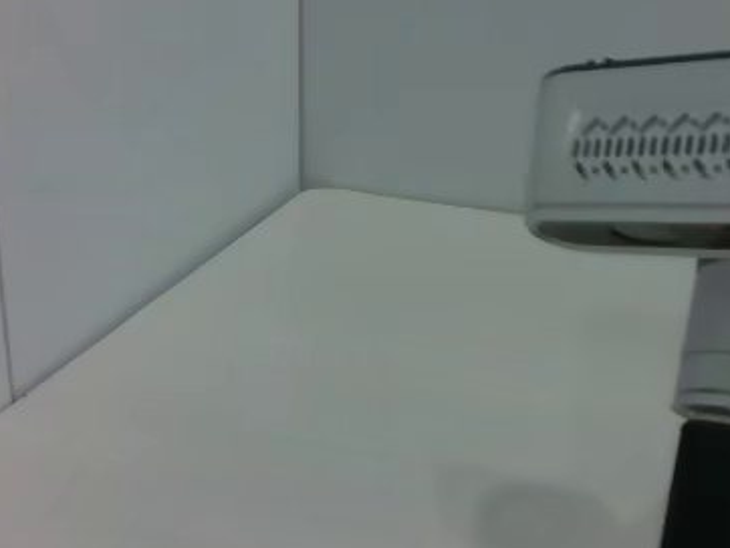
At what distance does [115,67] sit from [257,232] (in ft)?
0.737

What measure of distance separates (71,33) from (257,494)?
268 millimetres

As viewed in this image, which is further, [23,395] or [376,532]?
[23,395]

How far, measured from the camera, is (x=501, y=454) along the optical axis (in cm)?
63.5

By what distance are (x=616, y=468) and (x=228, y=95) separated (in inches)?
15.33

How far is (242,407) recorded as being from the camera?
67.1 cm

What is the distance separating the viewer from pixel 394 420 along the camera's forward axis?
26.14 inches

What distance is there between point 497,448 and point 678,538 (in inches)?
11.90

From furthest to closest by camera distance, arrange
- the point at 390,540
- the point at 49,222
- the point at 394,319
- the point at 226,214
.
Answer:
the point at 226,214
the point at 394,319
the point at 49,222
the point at 390,540

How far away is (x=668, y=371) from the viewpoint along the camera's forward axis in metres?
0.726

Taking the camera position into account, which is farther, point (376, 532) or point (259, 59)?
point (259, 59)

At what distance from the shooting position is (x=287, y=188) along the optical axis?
3.214 ft

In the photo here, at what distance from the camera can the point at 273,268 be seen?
0.847 meters

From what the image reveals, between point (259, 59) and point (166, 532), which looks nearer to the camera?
point (166, 532)

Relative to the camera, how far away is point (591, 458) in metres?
0.635

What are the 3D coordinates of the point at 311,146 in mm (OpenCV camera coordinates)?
(-43, -104, 992)

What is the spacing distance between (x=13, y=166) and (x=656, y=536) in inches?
14.53

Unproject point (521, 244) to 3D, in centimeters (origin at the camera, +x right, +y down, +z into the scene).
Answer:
(11.5, -2.2, 90.3)

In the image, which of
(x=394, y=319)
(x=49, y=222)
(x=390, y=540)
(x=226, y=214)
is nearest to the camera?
(x=390, y=540)

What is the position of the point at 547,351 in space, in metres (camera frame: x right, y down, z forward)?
(0.111, 0.047, 0.746)

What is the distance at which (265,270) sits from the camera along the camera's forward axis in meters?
0.843

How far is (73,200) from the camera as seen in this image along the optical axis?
69.3 cm

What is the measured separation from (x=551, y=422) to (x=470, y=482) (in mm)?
79
